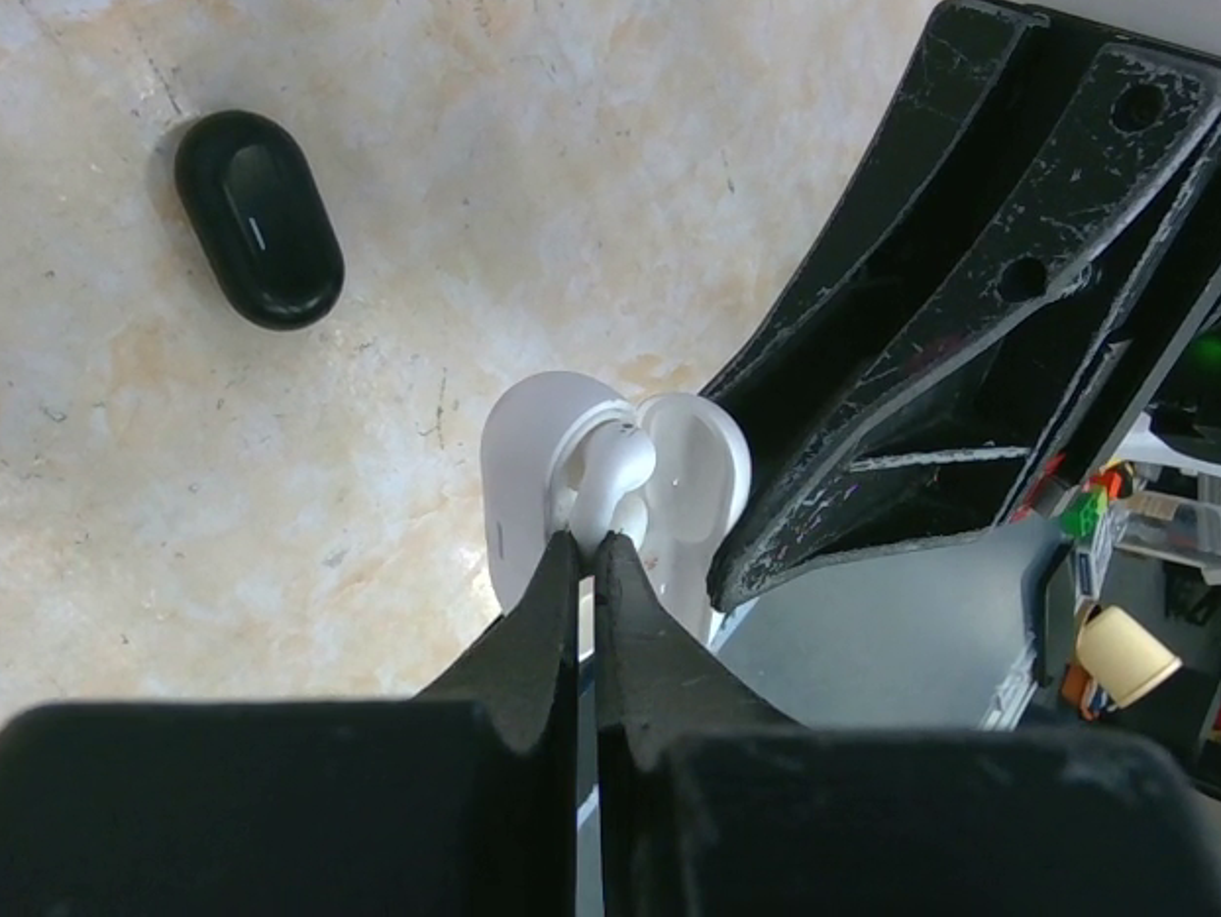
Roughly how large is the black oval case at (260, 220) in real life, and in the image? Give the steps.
True size ≈ 6.6 cm
Edge pixels: (214, 115), (307, 325)
Size in the image = √((307 − 214)² + (325 − 115)²) = 230 px
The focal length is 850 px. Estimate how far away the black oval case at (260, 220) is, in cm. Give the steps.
Distance from the camera = focal length × true size ÷ size in the image = 850 × 6.6 ÷ 230 = 24.4 cm
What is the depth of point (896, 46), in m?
0.50
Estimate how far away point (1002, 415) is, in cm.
17.8
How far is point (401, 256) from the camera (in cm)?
31.1
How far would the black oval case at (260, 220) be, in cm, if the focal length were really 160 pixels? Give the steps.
Distance from the camera = focal length × true size ÷ size in the image = 160 × 6.6 ÷ 230 = 4.6 cm
